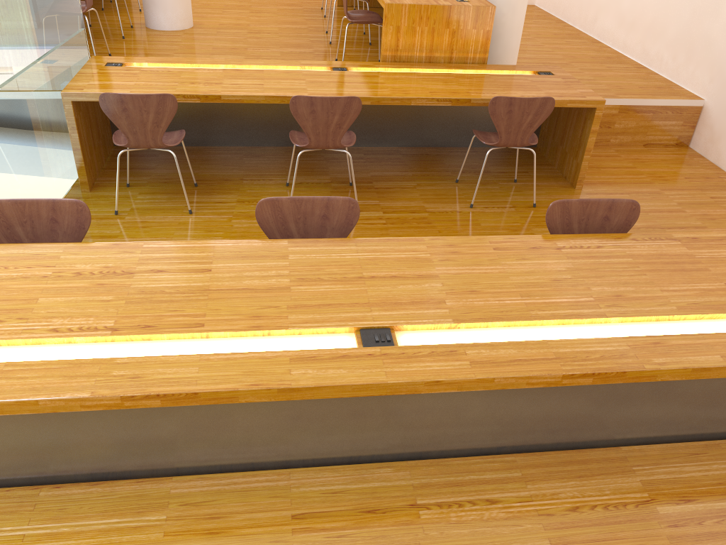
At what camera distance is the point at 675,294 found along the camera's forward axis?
6.87 feet

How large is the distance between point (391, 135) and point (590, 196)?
1.46m

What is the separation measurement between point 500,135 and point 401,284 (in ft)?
6.40

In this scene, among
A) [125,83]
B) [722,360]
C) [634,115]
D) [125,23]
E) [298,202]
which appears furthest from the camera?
[125,23]

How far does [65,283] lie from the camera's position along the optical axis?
1.95 metres

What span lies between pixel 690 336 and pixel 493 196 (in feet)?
7.33

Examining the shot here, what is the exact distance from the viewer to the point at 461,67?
431 centimetres

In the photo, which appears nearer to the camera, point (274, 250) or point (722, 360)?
point (722, 360)

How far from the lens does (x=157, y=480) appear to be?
5.69ft

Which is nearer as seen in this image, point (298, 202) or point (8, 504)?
point (8, 504)

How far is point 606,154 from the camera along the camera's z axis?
4.76 m

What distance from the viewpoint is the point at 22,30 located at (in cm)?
391

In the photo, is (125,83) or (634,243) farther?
(125,83)

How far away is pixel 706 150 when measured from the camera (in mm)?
4811

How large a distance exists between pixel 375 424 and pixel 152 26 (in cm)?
512

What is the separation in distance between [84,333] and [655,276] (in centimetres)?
185

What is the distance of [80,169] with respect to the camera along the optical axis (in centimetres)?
369

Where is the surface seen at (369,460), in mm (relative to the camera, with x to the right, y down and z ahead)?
(20, 551, 1841)

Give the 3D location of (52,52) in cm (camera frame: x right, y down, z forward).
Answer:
(-173, -122, 350)

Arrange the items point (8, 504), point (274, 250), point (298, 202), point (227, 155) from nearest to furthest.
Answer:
point (8, 504) → point (274, 250) → point (298, 202) → point (227, 155)

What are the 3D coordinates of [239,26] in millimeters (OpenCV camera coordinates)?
(-1169, -2334, 5975)

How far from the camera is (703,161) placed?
187 inches

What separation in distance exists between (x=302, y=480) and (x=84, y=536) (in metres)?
0.57
